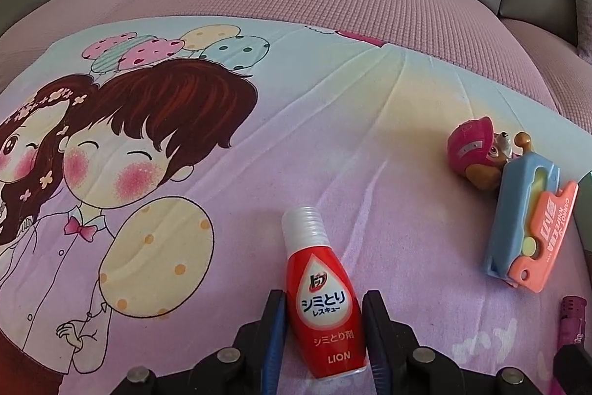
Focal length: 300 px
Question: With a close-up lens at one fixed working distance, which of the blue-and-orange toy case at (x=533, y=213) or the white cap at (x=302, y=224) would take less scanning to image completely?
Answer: the white cap

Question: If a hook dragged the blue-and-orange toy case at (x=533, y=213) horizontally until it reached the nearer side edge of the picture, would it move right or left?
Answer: right

